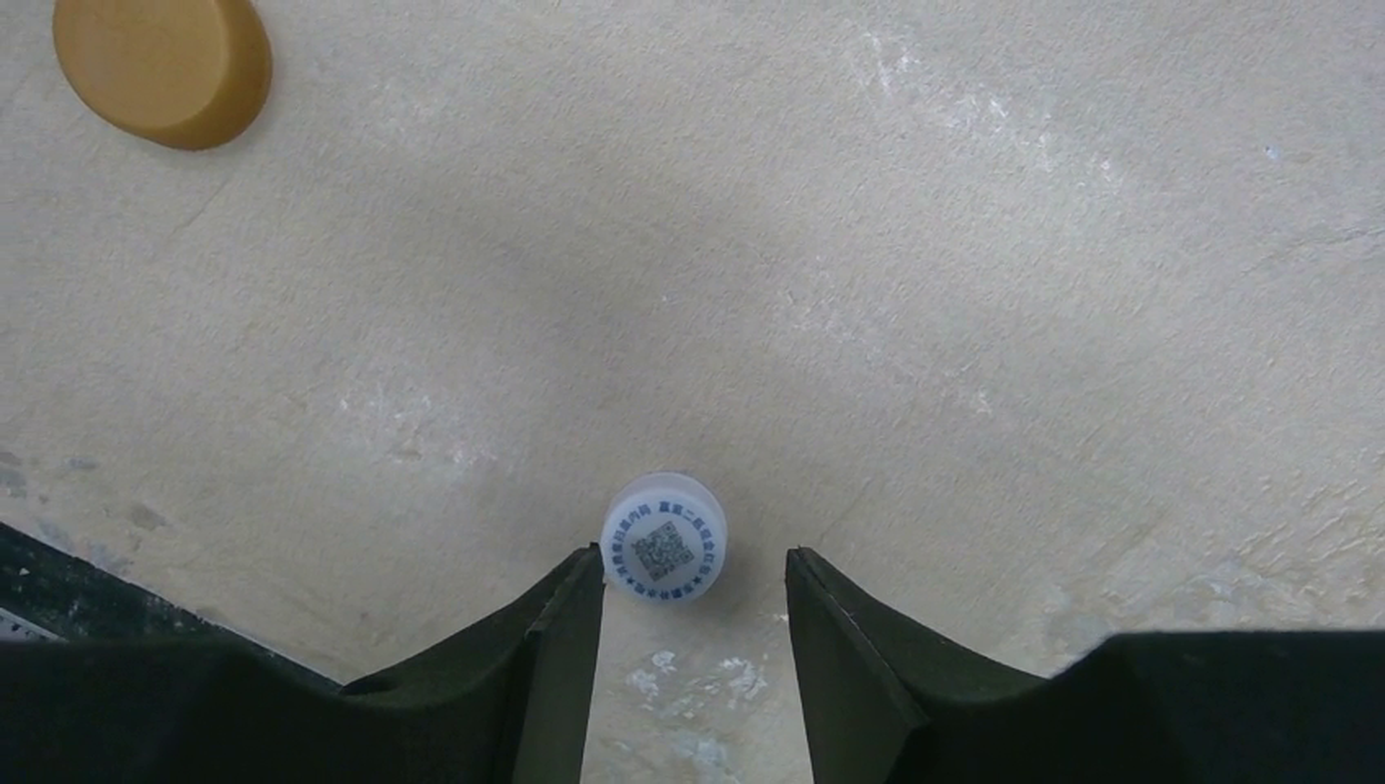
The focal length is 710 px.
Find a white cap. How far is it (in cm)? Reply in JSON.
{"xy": [665, 518], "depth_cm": 16.3}
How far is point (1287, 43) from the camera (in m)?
0.16
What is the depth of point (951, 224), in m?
0.17
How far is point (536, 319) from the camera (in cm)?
17.0
